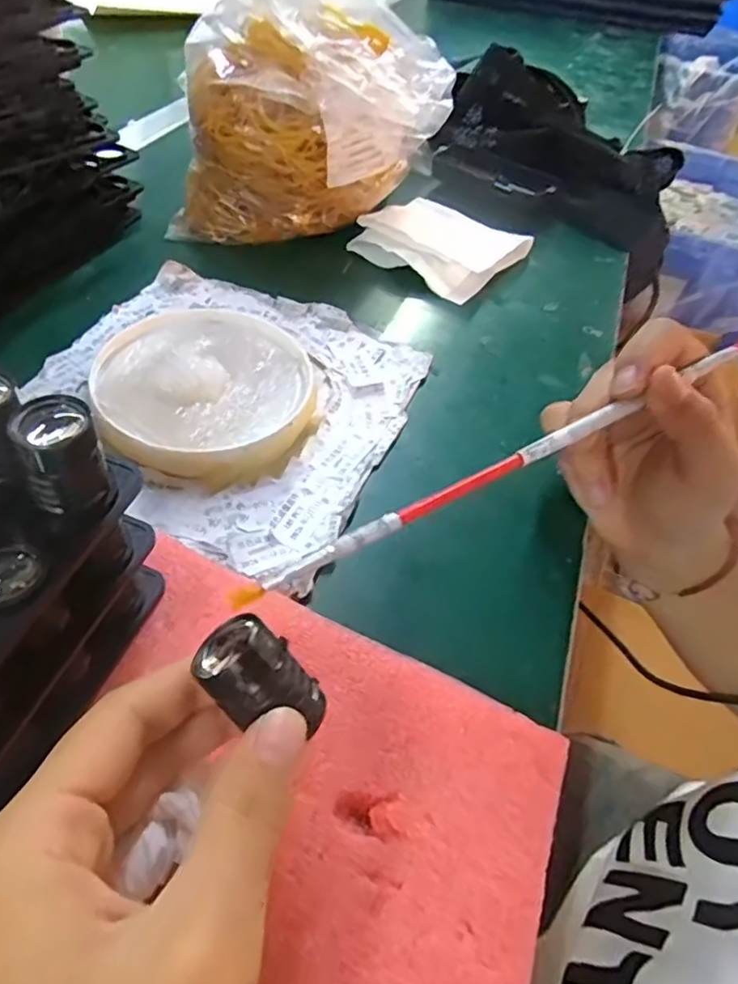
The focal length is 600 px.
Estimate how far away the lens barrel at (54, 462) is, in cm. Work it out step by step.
Edges: (41, 397), (82, 515)
Actual size ≈ 3.7 cm
Apparent size = √((82 − 41)² + (515 − 397)²) = 125 px
Depth = focal length × actual size ÷ apparent size = 600 × 3.7 ÷ 125 = 17.8 cm
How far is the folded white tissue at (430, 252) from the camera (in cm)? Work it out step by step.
Edges: (357, 221), (501, 272)
Actual size ≈ 11.8 cm
Apparent size = √((501 − 357)² + (272 − 221)²) = 153 px
Depth = focal length × actual size ÷ apparent size = 600 × 11.8 ÷ 153 = 46.3 cm
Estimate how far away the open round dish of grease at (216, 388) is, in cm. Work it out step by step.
Edges: (88, 397), (316, 397)
Actual size ≈ 12.6 cm
Apparent size = 316 − 88 = 228 px
Depth = focal length × actual size ÷ apparent size = 600 × 12.6 ÷ 228 = 33.2 cm
